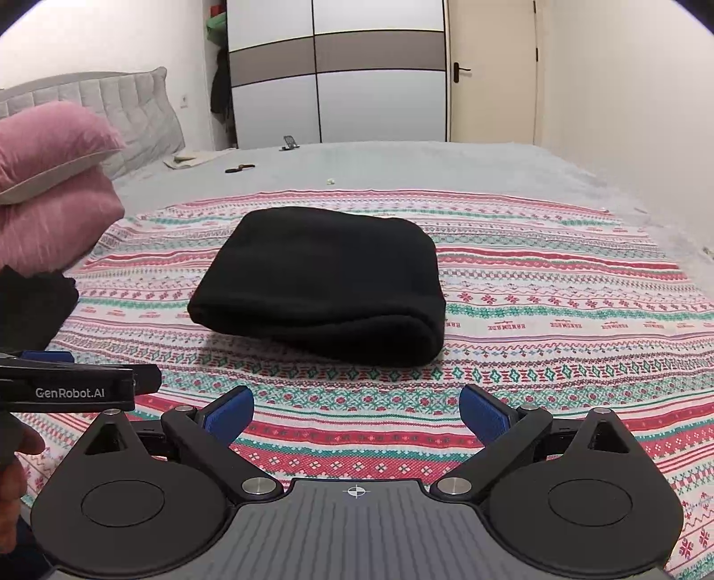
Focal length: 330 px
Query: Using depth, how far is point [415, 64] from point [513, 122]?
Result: 87 cm.
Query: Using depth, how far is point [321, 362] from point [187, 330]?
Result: 16 cm.
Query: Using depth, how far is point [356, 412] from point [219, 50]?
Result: 279 cm.
